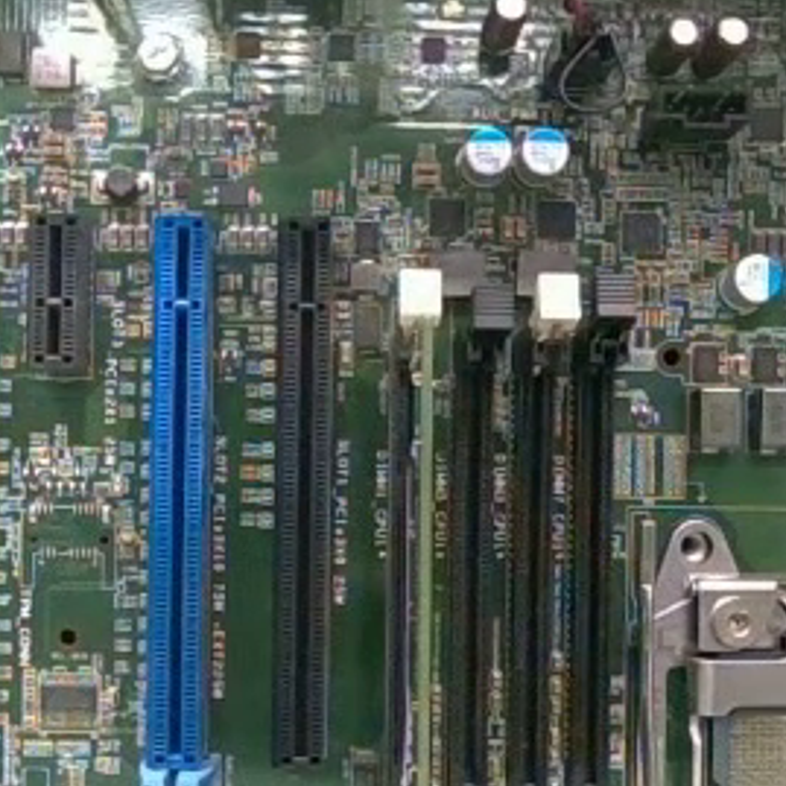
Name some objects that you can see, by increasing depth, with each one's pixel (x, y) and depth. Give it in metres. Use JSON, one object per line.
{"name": "cylindrical capacitor", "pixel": [676, 42], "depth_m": 0.188}
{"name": "black RAM slot", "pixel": [59, 246], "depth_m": 0.190}
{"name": "cylindrical capacitor", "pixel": [486, 156], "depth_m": 0.190}
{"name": "cylindrical capacitor", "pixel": [752, 281], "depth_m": 0.192}
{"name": "black RAM slot", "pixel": [305, 384], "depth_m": 0.195}

